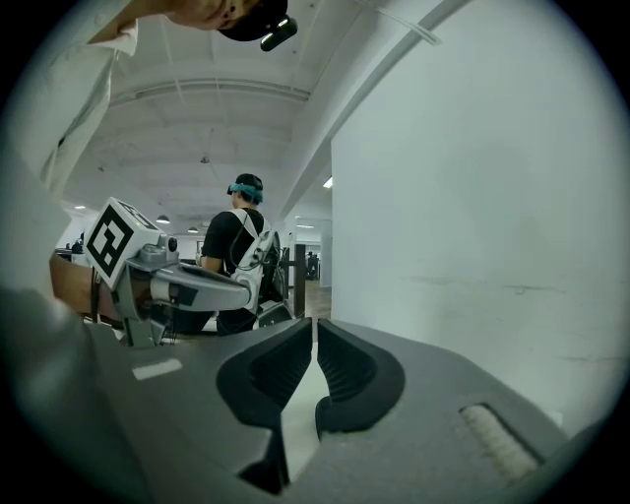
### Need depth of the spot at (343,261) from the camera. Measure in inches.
36.1 in

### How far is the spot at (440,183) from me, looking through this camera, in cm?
36.6 cm

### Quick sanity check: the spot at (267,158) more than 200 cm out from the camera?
yes

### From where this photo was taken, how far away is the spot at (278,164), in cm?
349.8 cm

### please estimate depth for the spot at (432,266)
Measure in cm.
39.9 cm

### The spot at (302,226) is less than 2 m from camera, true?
no

